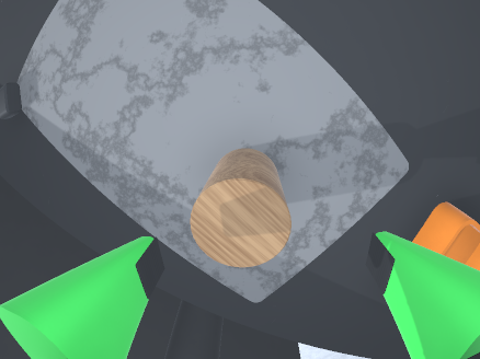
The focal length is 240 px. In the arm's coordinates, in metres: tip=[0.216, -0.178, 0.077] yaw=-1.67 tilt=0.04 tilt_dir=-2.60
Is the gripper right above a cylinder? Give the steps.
Cylinder: pixel (241, 211)
Spot straight below the gripper: (263, 230)
Error right in the picture ≈ -0.010 m
Error up in the picture ≈ 0.011 m
Picture right, in the arm's axes = (cos(yaw), sin(yaw)) = (cos(-1.67), sin(-1.67)) = (-0.099, -0.995)
Picture up, in the arm's axes = (-sin(yaw), cos(yaw)) = (0.995, -0.099)
Move = error right × picture right + error up × picture up = -0.010 × (-0.099, -0.995) + 0.011 × (0.995, -0.099) = (0.012, 0.009) m
Target = tip + move = (0.216, -0.178) + (0.012, 0.009) = (0.228, -0.169) m
Distance to move = √(0.012² + 0.009²) = 0.015 m
Lined up (within 0.02 m)? 0.015 < 0.02, so yes
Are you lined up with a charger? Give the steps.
Charger: pixel (13, 101)
Spot straight below the gripper: (263, 230)
Error right in the picture ≈ -0.251 m
Error up in the picture ≈ 0.105 m
Picture right, in the arm's axes = (cos(yaw), sin(yaw)) = (cos(-1.67), sin(-1.67)) = (-0.099, -0.995)
Picture up, in the arm's axes = (-sin(yaw), cos(yaw)) = (0.995, -0.099)
Move = error right × picture right + error up × picture up = -0.251 × (-0.099, -0.995) + 0.105 × (0.995, -0.099) = (0.129, 0.239) m
Target = tip + move = (0.216, -0.178) + (0.129, 0.239) = (0.345, 0.061) m
Distance to move = √(0.129² + 0.239²) = 0.272 m
Lined up (within 0.02 m)? 0.272 ≥ 0.02, so no
